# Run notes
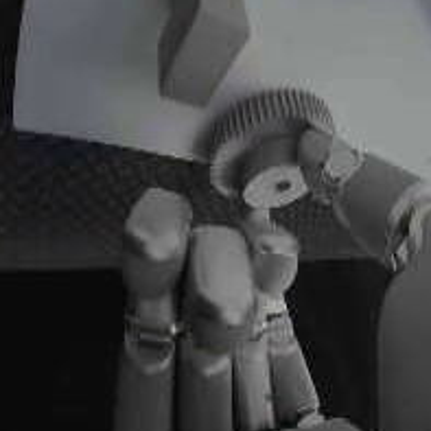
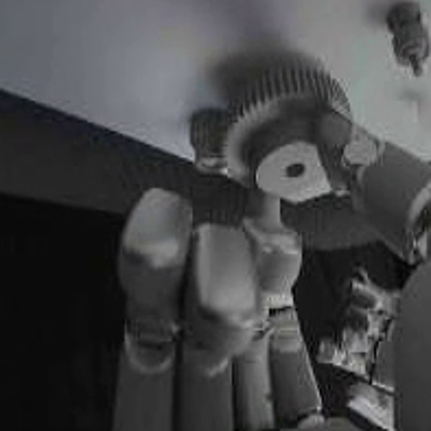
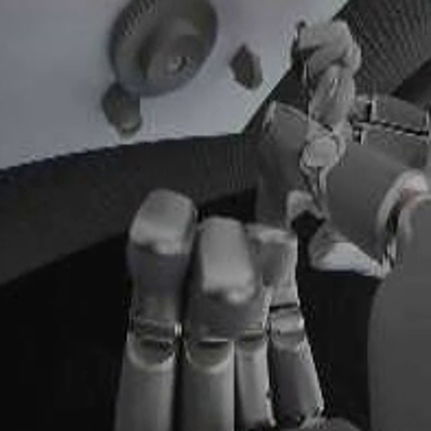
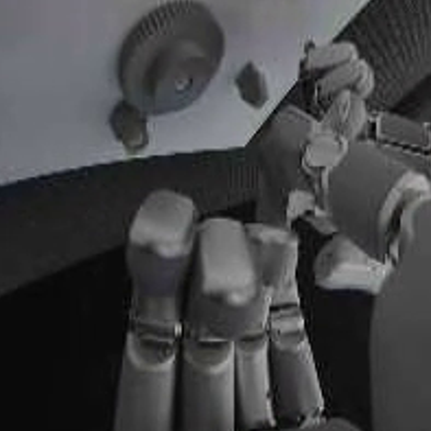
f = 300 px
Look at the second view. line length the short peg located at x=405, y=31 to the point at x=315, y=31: 3.3 centimeters
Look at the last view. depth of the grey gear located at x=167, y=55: 14.5 centimeters
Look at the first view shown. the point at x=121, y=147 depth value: 13.0 centimeters
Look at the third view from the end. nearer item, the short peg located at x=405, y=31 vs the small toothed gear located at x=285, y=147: the short peg
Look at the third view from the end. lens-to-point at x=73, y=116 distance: 14.7 centimeters
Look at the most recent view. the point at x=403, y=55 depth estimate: 34.7 centimeters
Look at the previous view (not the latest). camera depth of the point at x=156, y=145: 25.9 centimeters
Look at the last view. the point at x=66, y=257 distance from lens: 28.0 centimeters
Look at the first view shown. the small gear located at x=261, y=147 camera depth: 12.3 centimeters
